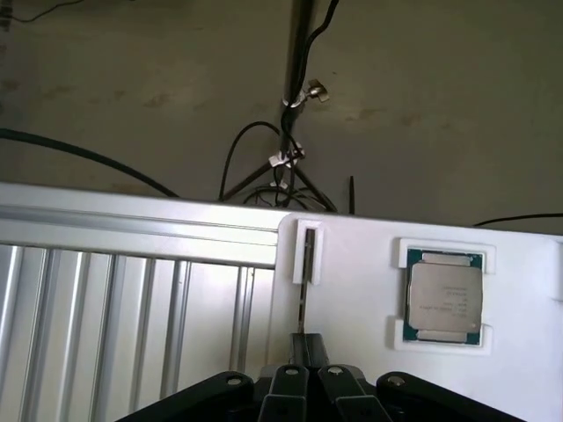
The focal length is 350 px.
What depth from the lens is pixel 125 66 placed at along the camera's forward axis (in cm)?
112.1

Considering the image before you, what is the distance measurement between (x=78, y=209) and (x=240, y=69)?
1.04 m

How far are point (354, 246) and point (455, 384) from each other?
0.10m

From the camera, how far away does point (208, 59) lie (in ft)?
3.73

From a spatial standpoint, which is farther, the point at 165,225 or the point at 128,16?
the point at 128,16

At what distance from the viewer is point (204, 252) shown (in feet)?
0.71

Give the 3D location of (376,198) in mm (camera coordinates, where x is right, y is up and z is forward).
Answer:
(303, 53, 1091)

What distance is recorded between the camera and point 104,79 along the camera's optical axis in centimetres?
111.2

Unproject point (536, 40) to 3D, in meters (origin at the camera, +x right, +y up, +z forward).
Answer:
(0.895, 0.611, 1.202)

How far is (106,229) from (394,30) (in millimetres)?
1263

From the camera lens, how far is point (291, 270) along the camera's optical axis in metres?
0.21

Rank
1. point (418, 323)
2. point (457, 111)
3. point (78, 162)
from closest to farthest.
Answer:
point (418, 323), point (78, 162), point (457, 111)

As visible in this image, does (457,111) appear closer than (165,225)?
No

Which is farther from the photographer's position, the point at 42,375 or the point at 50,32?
the point at 50,32

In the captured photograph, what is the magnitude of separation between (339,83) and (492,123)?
0.53m

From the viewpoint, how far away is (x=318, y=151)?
43.65 inches

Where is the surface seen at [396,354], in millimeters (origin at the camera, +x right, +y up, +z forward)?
(69, -84, 206)

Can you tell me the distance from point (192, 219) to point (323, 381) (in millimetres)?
139

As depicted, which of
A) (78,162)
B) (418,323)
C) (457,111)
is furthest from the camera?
(457,111)

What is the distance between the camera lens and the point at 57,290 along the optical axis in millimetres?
210

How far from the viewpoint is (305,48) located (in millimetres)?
260

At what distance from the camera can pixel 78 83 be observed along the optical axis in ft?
3.63

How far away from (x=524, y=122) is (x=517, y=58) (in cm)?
23.4
